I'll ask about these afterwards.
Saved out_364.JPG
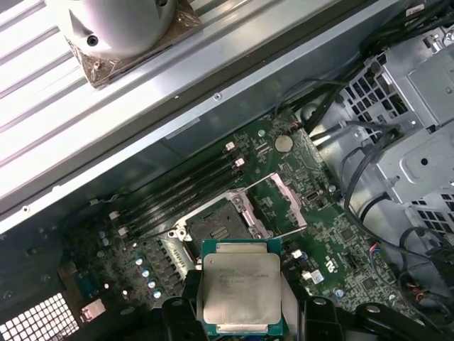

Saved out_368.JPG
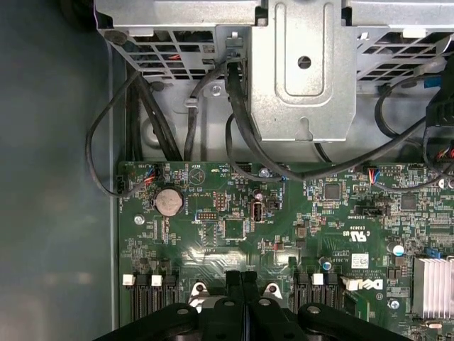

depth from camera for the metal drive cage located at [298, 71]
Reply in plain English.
The depth is 5.0 inches.
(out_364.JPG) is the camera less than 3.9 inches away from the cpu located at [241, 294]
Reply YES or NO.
NO
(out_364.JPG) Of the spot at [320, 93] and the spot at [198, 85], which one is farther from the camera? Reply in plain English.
The spot at [320, 93] is the farther one.
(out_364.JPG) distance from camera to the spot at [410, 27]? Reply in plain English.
Estimated at 9.2 inches.
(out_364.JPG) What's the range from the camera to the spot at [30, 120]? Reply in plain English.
13.9 inches or so.
